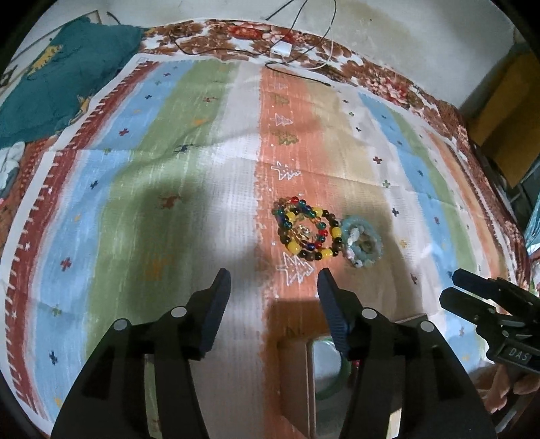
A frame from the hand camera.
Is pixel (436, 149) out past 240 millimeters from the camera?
Yes.
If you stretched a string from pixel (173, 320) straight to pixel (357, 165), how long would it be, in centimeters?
Around 35.2 centimeters.
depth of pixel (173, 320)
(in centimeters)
Depth: 7.2 centimeters.
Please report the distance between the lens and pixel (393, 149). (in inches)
Estimated at 15.6 inches.
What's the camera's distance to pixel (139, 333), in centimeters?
About 6.2 centimeters.
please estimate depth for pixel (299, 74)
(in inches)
It's 18.9 inches away.
